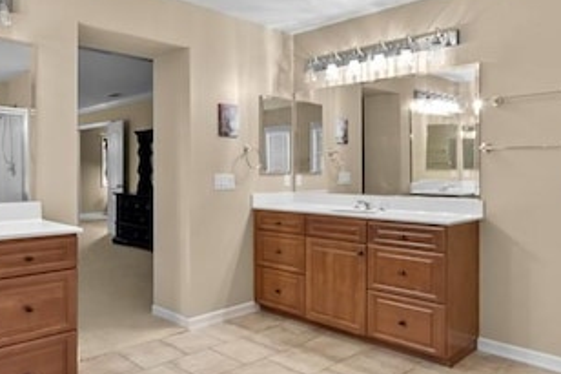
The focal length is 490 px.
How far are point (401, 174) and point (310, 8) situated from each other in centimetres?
146

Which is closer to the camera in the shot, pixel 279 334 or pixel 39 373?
pixel 39 373

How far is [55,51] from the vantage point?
8.97ft

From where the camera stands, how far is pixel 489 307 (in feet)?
11.5

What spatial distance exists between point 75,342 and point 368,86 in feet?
9.35

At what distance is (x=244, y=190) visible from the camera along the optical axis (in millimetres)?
4176

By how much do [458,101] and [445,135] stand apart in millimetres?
252

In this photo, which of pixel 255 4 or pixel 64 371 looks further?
pixel 255 4

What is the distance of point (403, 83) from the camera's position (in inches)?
152

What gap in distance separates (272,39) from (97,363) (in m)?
2.98

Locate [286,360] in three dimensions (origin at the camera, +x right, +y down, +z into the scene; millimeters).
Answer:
(13, 1078, 3211)

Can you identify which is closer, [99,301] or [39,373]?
[39,373]

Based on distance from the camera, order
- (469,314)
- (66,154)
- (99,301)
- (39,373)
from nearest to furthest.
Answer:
(39,373), (66,154), (469,314), (99,301)

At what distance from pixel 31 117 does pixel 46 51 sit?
1.33 feet

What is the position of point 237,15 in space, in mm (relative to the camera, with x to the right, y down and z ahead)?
(-371, -1418, 3999)

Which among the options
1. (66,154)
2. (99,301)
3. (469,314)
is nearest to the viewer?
(66,154)

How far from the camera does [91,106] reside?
9091 mm

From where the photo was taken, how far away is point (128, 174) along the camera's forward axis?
8.38m

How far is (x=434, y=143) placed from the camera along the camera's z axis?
3747 mm

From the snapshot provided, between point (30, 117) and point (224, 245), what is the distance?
1888 millimetres

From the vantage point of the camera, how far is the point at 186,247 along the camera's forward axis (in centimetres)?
373

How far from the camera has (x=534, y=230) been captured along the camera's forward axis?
3.32 metres

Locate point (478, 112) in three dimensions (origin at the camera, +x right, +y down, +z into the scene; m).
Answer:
(1.27, -0.51, 3.50)
